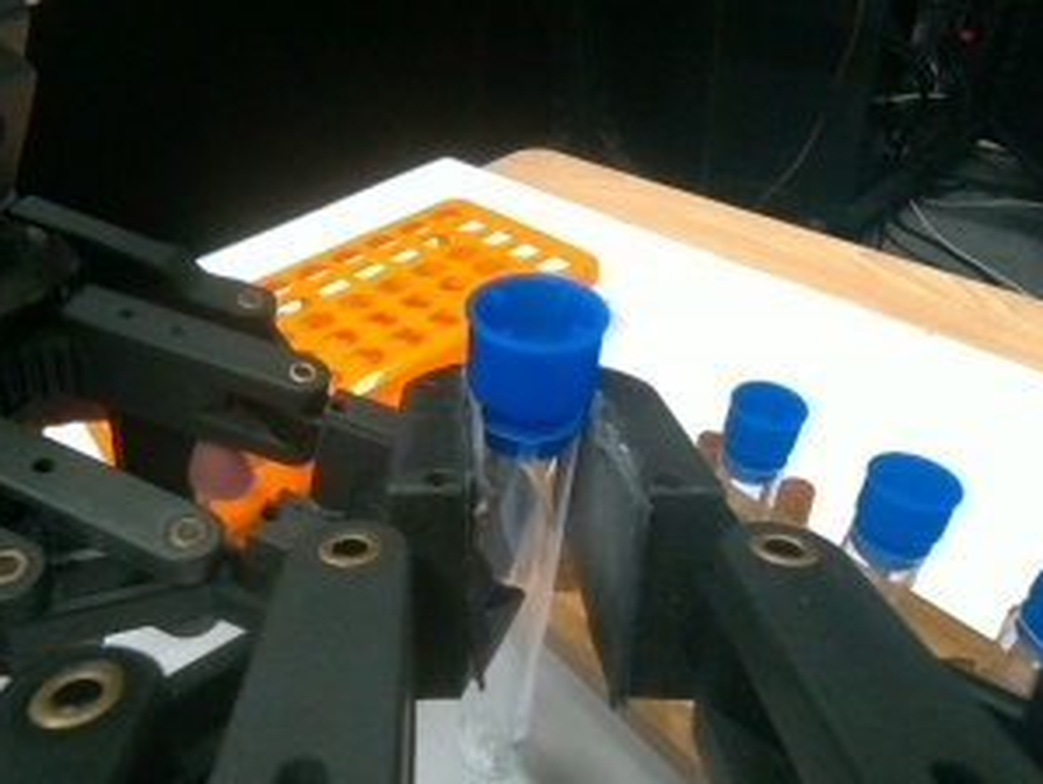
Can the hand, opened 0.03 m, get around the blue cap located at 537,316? Yes
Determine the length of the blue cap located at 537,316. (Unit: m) 0.019
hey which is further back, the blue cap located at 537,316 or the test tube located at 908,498 test tube
